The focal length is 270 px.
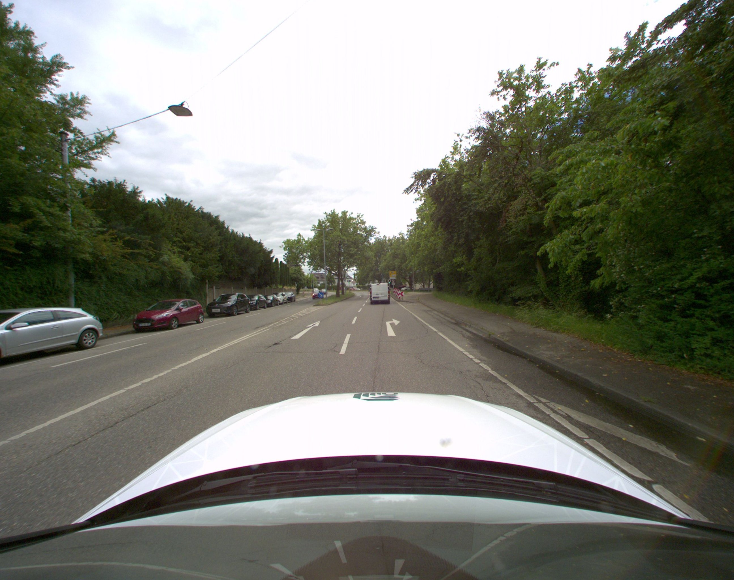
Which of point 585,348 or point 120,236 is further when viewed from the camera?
point 120,236

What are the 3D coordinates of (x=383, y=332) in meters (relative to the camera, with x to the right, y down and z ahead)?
(0.40, 1.51, 9.49)

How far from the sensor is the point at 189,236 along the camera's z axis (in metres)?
20.8

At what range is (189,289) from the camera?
20.3m

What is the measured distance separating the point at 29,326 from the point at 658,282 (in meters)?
14.9

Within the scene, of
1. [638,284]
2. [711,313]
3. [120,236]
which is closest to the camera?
[711,313]

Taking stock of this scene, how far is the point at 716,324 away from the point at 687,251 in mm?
1303

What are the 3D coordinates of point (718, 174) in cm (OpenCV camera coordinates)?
(517, -169, 410)

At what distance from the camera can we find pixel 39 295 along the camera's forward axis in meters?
10.5

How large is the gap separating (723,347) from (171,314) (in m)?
17.9

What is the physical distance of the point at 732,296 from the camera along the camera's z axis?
14.1ft

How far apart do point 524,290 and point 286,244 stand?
34618mm

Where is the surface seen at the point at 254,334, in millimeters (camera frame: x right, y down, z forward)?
(-4340, 1670, 10097)

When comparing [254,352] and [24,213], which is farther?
[24,213]

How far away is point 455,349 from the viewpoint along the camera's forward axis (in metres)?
6.88

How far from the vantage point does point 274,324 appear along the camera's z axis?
1287 centimetres

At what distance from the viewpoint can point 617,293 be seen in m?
6.44

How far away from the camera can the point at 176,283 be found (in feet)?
59.5

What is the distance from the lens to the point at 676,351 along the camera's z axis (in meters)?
4.88

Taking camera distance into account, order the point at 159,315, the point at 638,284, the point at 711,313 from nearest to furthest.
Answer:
the point at 711,313
the point at 638,284
the point at 159,315

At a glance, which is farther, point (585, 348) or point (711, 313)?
point (585, 348)

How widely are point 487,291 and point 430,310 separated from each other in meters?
4.01

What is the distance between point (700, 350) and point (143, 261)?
2150 cm
